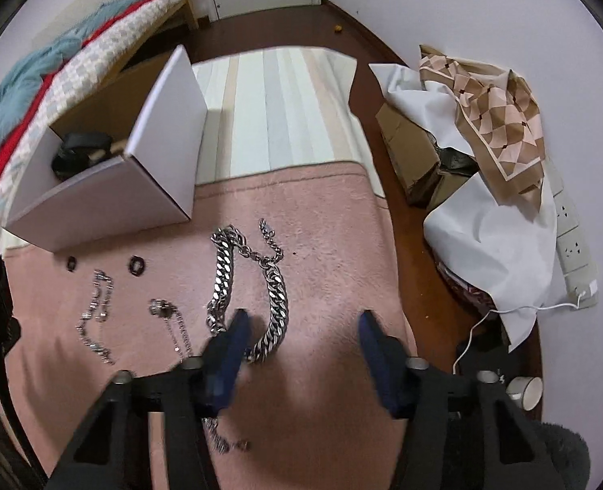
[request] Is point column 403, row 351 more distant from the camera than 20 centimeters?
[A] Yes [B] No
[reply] B
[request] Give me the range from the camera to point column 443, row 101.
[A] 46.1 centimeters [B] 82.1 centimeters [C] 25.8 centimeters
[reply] A
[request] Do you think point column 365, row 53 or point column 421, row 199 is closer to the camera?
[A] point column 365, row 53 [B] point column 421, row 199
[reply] B
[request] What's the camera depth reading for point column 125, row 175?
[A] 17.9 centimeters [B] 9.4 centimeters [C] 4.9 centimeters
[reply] B
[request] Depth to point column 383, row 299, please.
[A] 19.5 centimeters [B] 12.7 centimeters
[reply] B
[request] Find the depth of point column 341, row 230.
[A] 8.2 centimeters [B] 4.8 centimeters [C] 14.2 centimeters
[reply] C
